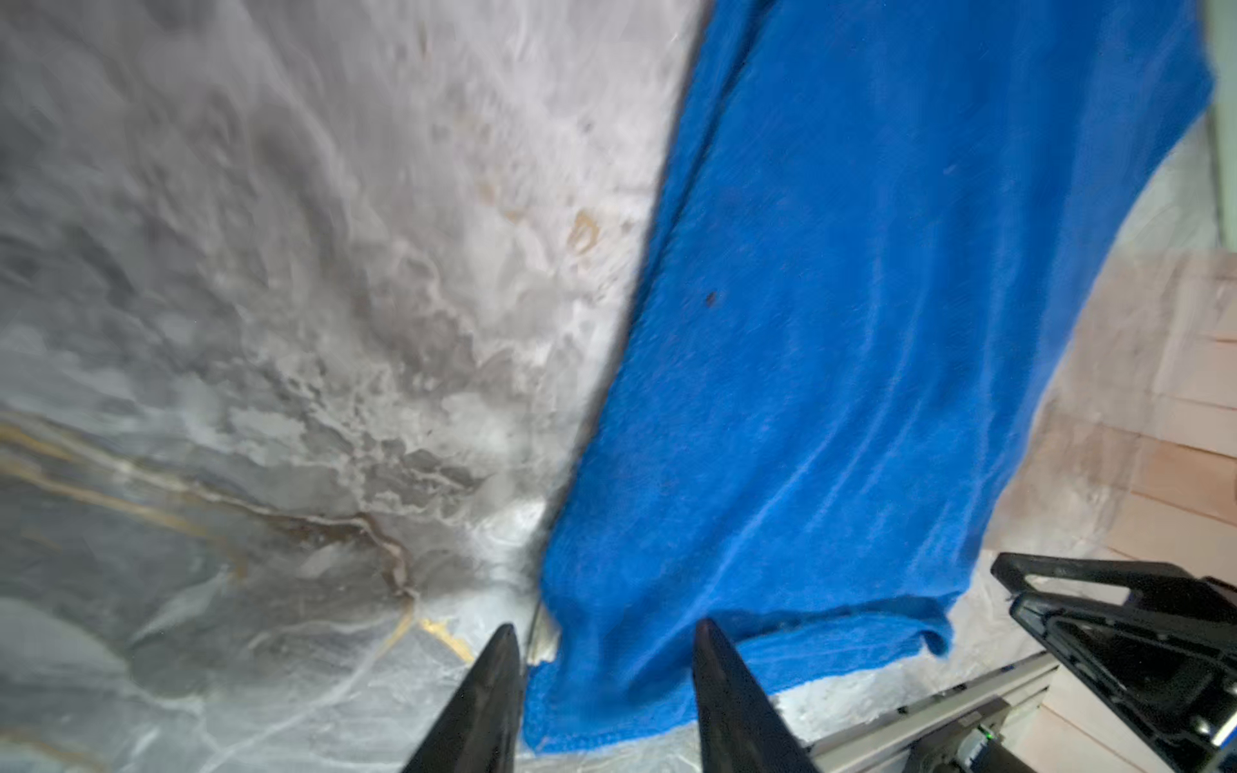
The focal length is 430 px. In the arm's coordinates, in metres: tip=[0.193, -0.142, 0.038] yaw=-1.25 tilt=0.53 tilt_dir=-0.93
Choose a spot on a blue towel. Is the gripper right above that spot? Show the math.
Blue towel: pixel (917, 156)
Spot straight below the gripper: (556, 576)
Offset right in the picture ≈ 0.117 m
Offset up in the picture ≈ 0.102 m
Picture right, in the arm's axes = (cos(yaw), sin(yaw)) = (cos(-1.25), sin(-1.25)) = (0.315, -0.949)
Picture up, in the arm's axes = (-sin(yaw), cos(yaw)) = (0.949, 0.315)
Move = offset right × picture right + offset up × picture up = 0.117 × (0.315, -0.949) + 0.102 × (0.949, 0.315) = (0.134, -0.079) m
Goal = tip + move = (0.193, -0.142) + (0.134, -0.079) = (0.327, -0.221) m
Distance to move = √(0.134² + (-0.079)²) = 0.156 m
Lined up (within 0.02 m)? 0.156 ≥ 0.02, so no
